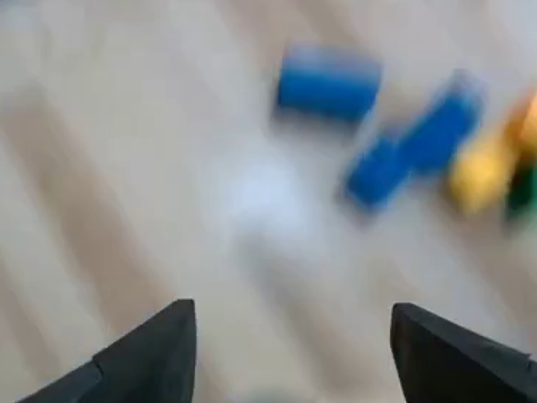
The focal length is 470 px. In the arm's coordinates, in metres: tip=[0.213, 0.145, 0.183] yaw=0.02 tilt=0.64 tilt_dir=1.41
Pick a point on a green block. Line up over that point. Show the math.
Green block: pixel (536, 186)
Where the gripper would land: (232, 349)
Gap right in the image: about 0.204 m
Gap up in the image: about 0.109 m
Image right, in the arm's axes = (cos(yaw), sin(yaw)) = (cos(0.02), sin(0.02)) = (1.000, 0.020)
Image up, in the arm's axes = (-sin(yaw), cos(yaw)) = (-0.020, 1.000)
Move = gap right * image right + gap up * image up = 0.204 * (1.000, 0.020) + 0.109 * (-0.020, 1.000) = (0.202, 0.113) m
New position = tip + move = (0.213, 0.145) + (0.202, 0.113) = (0.415, 0.258) m
Distance to move = sqrt(0.202^2 + 0.113^2) = 0.231 m
Already lined up (within 0.02 m)? 0.231 >= 0.02, so no
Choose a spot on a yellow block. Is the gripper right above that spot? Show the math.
Yellow block: pixel (485, 163)
Where the gripper would land: (232, 349)
Gap right in the image: about 0.177 m
Gap up in the image: about 0.129 m
Image right, in the arm's axes = (cos(yaw), sin(yaw)) = (cos(0.02), sin(0.02)) = (1.000, 0.020)
Image up, in the arm's axes = (-sin(yaw), cos(yaw)) = (-0.020, 1.000)
Move = gap right * image right + gap up * image up = 0.177 * (1.000, 0.020) + 0.129 * (-0.020, 1.000) = (0.174, 0.133) m
New position = tip + move = (0.213, 0.145) + (0.174, 0.133) = (0.387, 0.278) m
Distance to move = sqrt(0.174^2 + 0.133^2) = 0.219 m
Lined up (within 0.02 m)? 0.219 >= 0.02, so no
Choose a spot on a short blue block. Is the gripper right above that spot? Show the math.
Short blue block: pixel (329, 77)
Where the gripper would land: (232, 349)
Gap right in the image: about 0.058 m
Gap up in the image: about 0.174 m
Image right, in the arm's axes = (cos(yaw), sin(yaw)) = (cos(0.02), sin(0.02)) = (1.000, 0.020)
Image up, in the arm's axes = (-sin(yaw), cos(yaw)) = (-0.020, 1.000)
Move = gap right * image right + gap up * image up = 0.058 * (1.000, 0.020) + 0.174 * (-0.020, 1.000) = (0.055, 0.175) m
New position = tip + move = (0.213, 0.145) + (0.055, 0.175) = (0.268, 0.320) m
Distance to move = sqrt(0.055^2 + 0.175^2) = 0.183 m
Lined up (within 0.02 m)? 0.183 >= 0.02, so no
